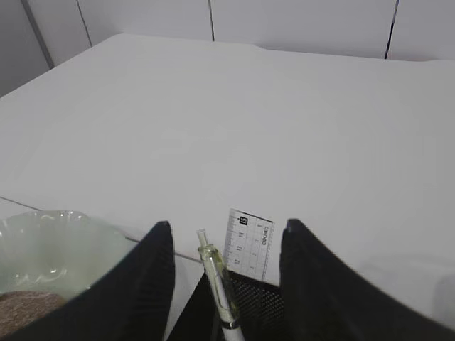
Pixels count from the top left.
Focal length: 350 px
**How should I move — left/right, up/down — so the gripper aims at the white ruler @ (249, 242) in cm?**
1.6 right, 6.6 down

**How far forward, along the gripper's axis, is the white ruler @ (249, 242) from the tips of the jaws in cm? Just the number.**
7.7

